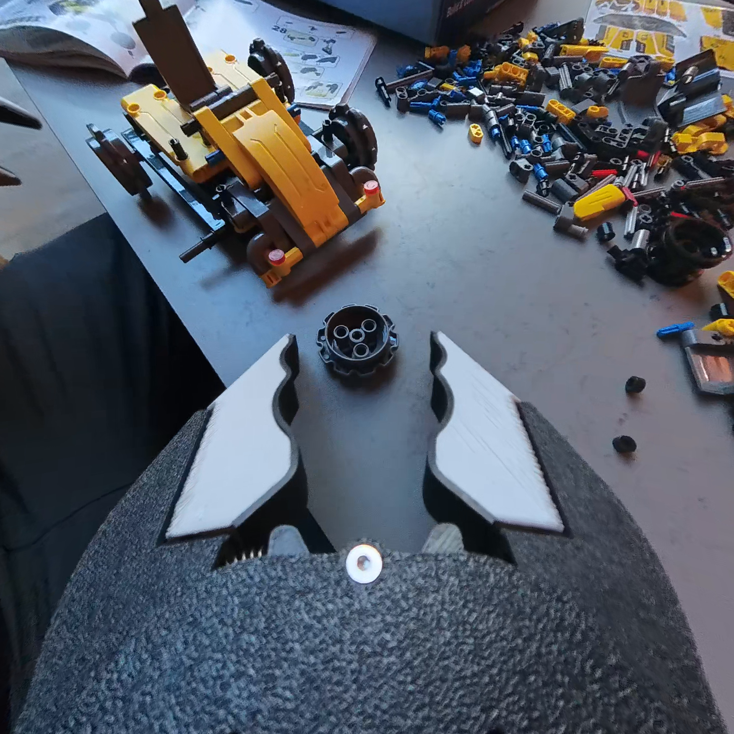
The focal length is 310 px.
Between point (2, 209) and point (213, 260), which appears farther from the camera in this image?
point (2, 209)

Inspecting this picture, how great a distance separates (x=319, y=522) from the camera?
12.7 cm

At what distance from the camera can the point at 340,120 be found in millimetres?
177

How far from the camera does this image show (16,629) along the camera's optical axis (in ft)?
0.575

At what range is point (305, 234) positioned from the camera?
0.520 feet

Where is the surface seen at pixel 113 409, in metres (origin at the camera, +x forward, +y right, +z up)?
(0.260, -0.214, -0.036)

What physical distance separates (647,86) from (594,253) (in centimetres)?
16.2

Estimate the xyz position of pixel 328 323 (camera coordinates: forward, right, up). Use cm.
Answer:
(14.5, -1.8, 2.1)

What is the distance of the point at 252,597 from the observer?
0.047 meters

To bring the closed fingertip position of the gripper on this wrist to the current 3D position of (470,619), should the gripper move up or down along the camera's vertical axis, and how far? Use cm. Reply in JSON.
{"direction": "down", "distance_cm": 5.1}

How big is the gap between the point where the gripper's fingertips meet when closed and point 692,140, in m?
0.275

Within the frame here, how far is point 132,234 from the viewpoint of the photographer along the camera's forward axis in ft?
0.620

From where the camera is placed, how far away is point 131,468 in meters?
0.247

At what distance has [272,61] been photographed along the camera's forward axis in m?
0.192

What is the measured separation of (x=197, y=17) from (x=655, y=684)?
0.450m

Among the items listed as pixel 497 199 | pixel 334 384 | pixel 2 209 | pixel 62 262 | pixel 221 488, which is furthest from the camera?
pixel 2 209

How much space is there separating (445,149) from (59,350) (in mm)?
350

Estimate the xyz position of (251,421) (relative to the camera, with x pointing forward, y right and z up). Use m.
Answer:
(0.086, -0.032, -0.015)

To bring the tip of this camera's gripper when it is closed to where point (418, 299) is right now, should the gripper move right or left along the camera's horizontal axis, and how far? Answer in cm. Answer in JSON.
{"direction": "right", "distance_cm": 2.9}

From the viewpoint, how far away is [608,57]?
251 millimetres

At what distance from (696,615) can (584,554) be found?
0.115 m

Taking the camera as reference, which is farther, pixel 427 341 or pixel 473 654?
pixel 427 341

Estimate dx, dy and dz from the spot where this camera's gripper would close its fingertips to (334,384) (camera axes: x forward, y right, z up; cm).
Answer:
(-0.2, -1.6, -2.3)

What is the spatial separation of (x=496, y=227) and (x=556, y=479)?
16.8 centimetres

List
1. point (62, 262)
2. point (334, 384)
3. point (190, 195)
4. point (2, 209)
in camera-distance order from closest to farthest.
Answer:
point (334, 384) < point (190, 195) < point (62, 262) < point (2, 209)

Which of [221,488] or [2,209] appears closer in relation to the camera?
[221,488]

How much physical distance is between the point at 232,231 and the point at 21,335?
0.240 metres
